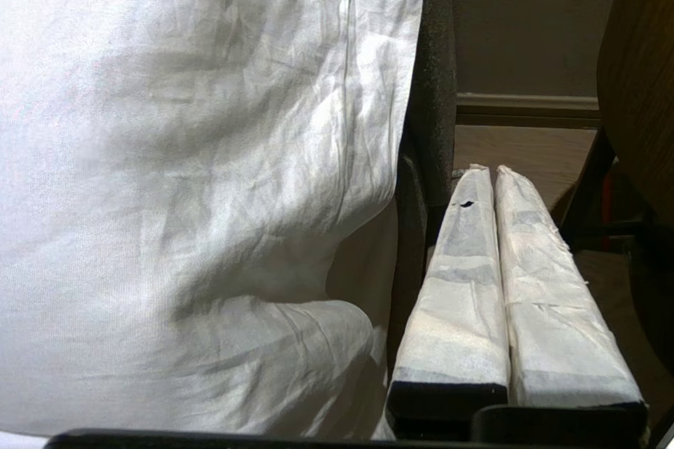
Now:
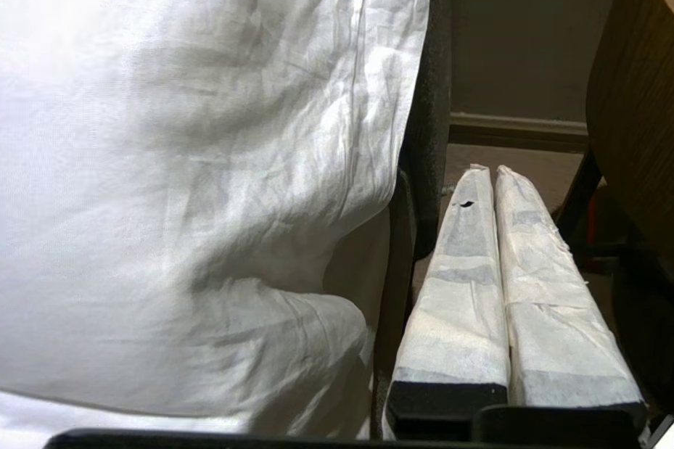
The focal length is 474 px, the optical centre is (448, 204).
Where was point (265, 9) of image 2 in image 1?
[242, 3]
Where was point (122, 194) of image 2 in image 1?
[92, 219]
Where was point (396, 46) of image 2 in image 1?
[390, 32]
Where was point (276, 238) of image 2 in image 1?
[266, 252]
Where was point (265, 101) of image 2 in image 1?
[247, 104]
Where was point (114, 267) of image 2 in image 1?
[89, 299]
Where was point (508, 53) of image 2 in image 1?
[513, 28]
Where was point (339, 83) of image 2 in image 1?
[330, 78]
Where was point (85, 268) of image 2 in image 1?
[56, 303]
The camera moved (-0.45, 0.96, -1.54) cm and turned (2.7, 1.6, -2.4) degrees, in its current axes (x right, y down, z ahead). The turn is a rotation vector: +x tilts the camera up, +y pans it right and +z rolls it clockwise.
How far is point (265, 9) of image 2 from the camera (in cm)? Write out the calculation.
In image 1: (242, 3)
Lens distortion: small
Corrected for the turn = (242, 3) rotated by (-2.7, -1.6, 2.4) degrees = (238, 18)
Parallax in x = 238 - 265 = -27 px
Pixels from centre = 238 - 448 = -210 px
Depth = (focal length * move right - pixels from centre * move ahead) / parallax = (474 * (-0.45) - (-210) * (-1.54)) / (-27) = (-213.3 - 323.4) / (-27) = -536.7 / (-27) = 19.9 cm
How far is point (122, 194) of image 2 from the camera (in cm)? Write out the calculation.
In image 1: (92, 219)
Lens distortion: small
Corrected for the turn = (92, 219) rotated by (-2.7, -1.6, 2.4) degrees = (69, 226)
Parallax in x = 69 - 122 = -53 px
Pixels from centre = 69 - 448 = -379 px
Depth = (focal length * move right - pixels from centre * move ahead) / parallax = (474 * (-0.45) - (-379) * (-1.54)) / (-53) = (-213.3 - 583.66) / (-53) = -796.96 / (-53) = 15.0 cm
